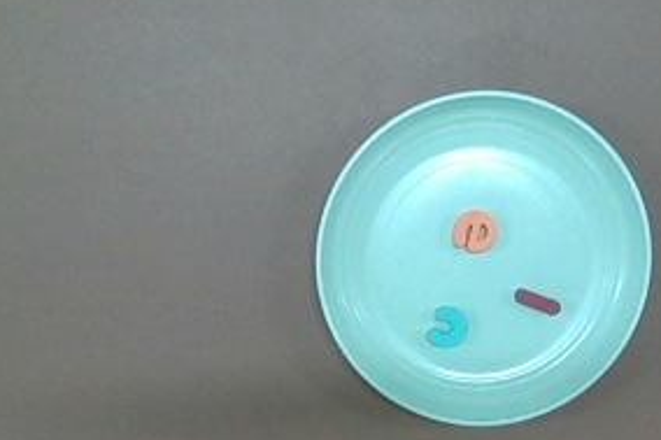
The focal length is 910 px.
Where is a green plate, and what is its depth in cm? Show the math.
Position in the image: (445, 327)
Endpoints: (317, 258), (650, 258)
Size in the image = 650 - 317 = 333 px
Actual size ≈ 19.5 cm
Distance from the camera = focal length × actual size / size in the image = 910 × 19.5 / 333 = 53.3 cm
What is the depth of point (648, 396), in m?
0.571
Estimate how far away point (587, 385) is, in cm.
54.1
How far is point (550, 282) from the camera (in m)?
0.551
